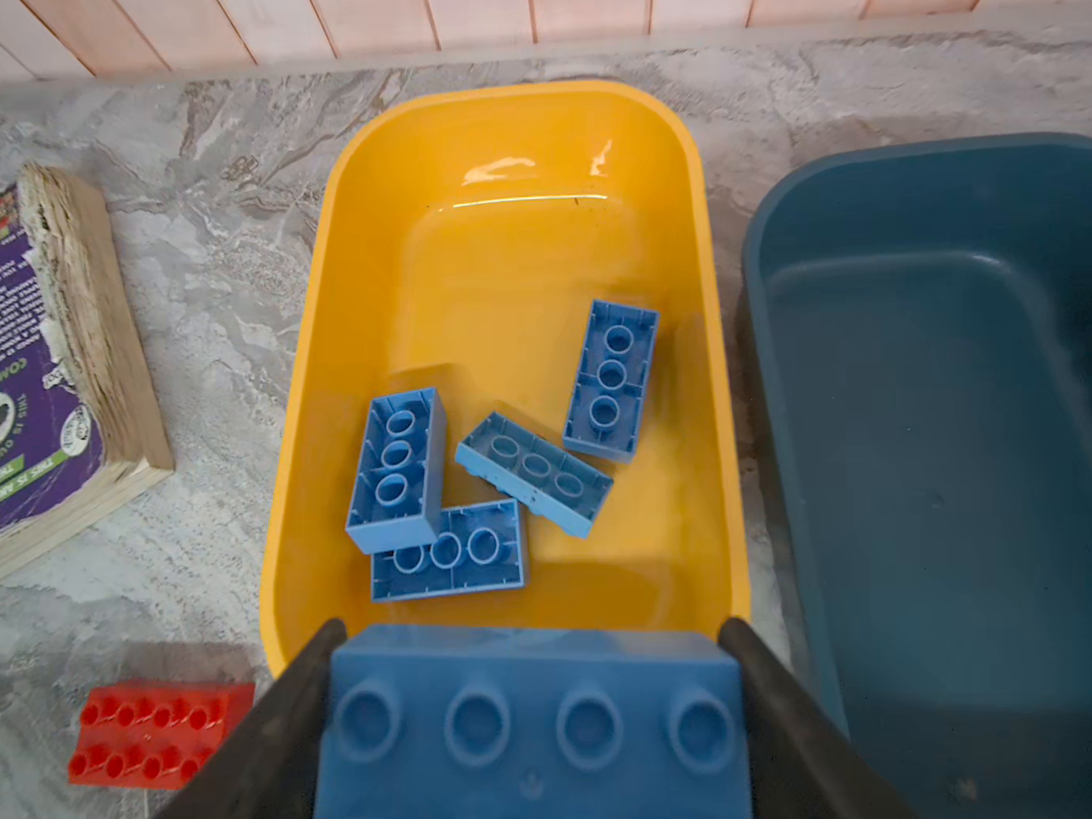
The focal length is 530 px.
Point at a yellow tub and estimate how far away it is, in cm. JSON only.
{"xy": [337, 276], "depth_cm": 23.2}
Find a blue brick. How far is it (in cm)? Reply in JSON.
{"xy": [532, 735], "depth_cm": 7.3}
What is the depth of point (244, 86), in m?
0.358
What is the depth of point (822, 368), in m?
0.244
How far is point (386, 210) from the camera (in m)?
0.270
